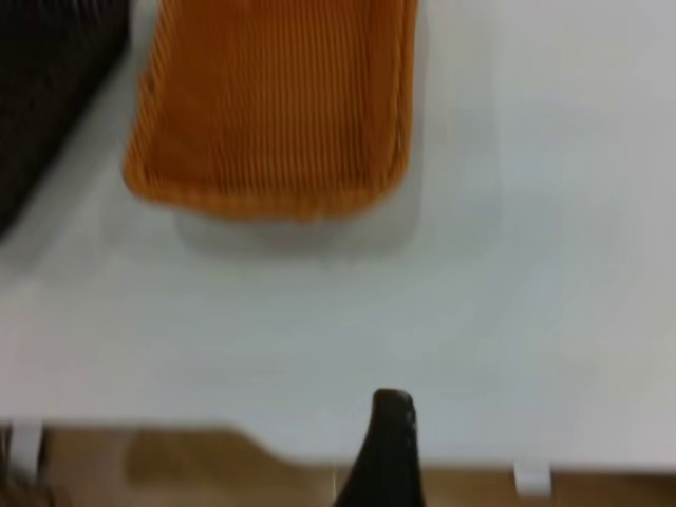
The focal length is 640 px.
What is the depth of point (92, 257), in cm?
50.8
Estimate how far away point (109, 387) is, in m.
0.47
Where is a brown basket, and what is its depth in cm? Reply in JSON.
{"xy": [275, 105], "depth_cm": 53.3}
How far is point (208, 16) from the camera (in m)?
0.53
